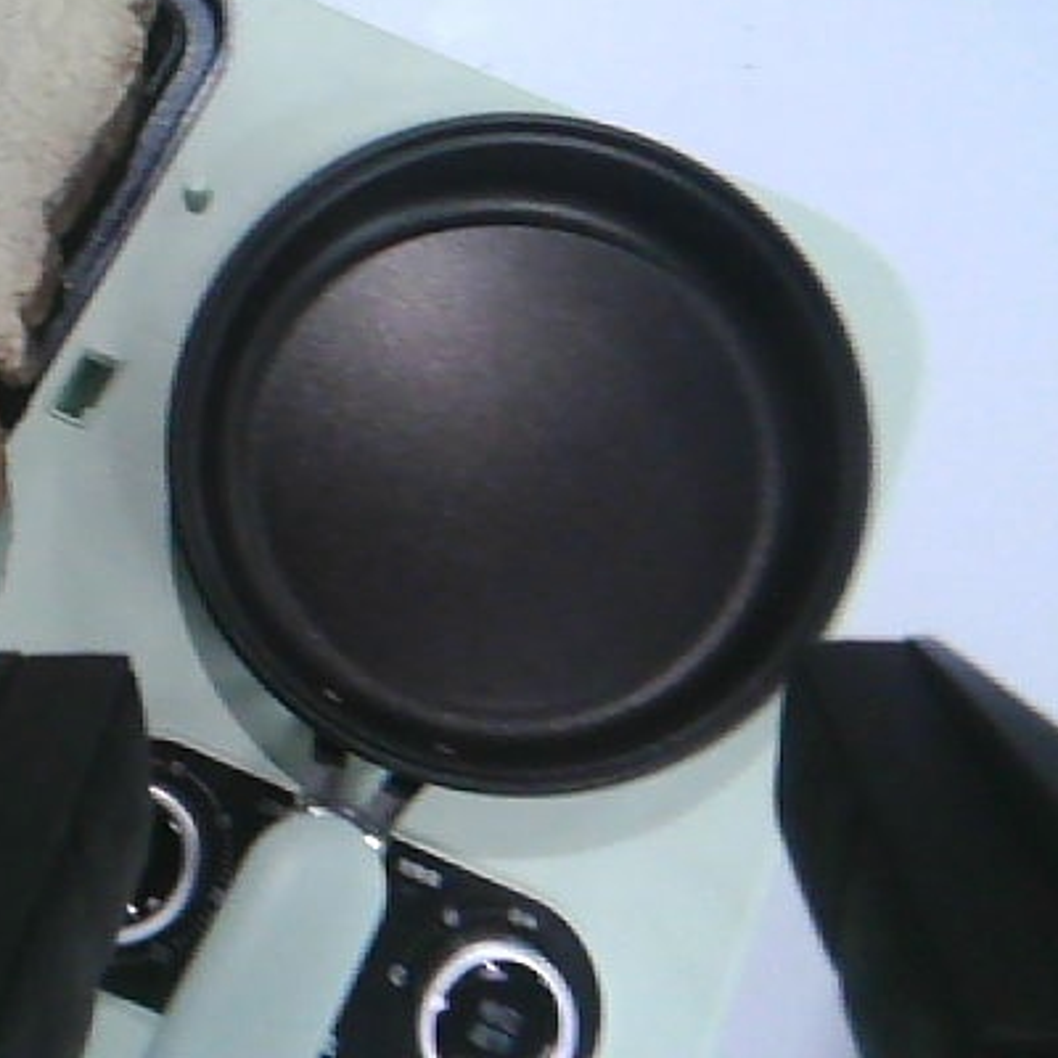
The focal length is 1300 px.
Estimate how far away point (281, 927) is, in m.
0.241
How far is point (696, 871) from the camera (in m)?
0.286
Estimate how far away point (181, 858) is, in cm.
26.0
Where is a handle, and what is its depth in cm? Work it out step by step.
Location: (276, 964)
Edges: (213, 923), (351, 983)
Size in pixels = sqrt((351 - 213)^2 + (983 - 923)^2) = 150 px
Real size: about 2.8 cm
Depth = focal length * real size / size in pixels = 1300 * 2.8 / 150 = 24.3 cm
